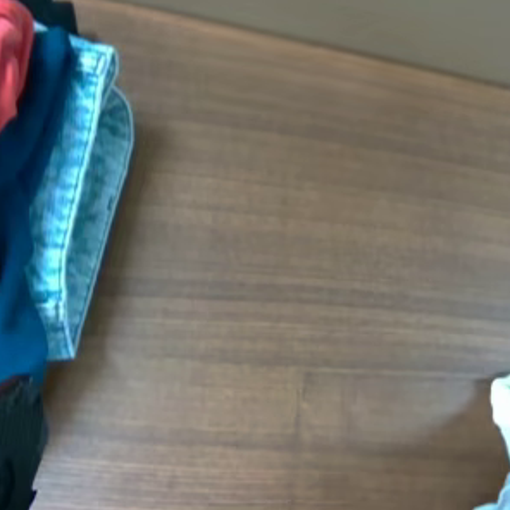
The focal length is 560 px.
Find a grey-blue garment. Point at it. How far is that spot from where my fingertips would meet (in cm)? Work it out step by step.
Where the fingertips would meet: at (314, 402), depth ≈ 9.5 cm
Grey-blue garment: at (71, 214), depth ≈ 31.2 cm
Forward = object depth - fingertip depth = 31.2 - 9.5 = 21.7 cm
Right of the fingertips ≈ -13.8 cm
Down from the fingertips ≈ -2.8 cm
Straight-line distance = √(forward² + right² + down²) = √(21.7² + (-13.8)² + (-2.8)²) = 25.9 cm
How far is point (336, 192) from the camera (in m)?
0.446
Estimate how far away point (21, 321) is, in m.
0.283
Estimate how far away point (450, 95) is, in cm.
51.8
